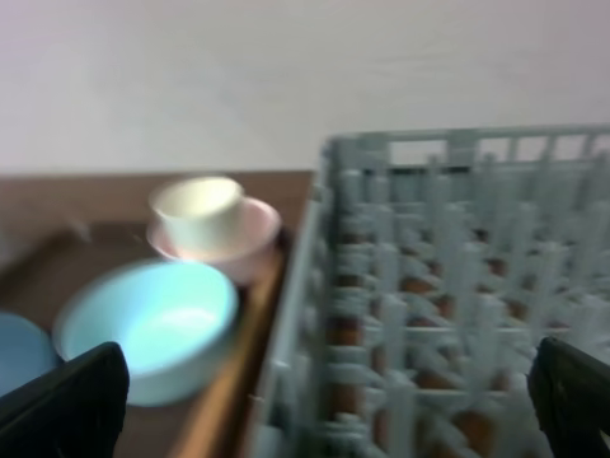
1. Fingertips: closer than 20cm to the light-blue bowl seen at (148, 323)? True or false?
False.
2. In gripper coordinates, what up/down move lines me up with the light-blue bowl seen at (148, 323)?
Down 14.4cm.
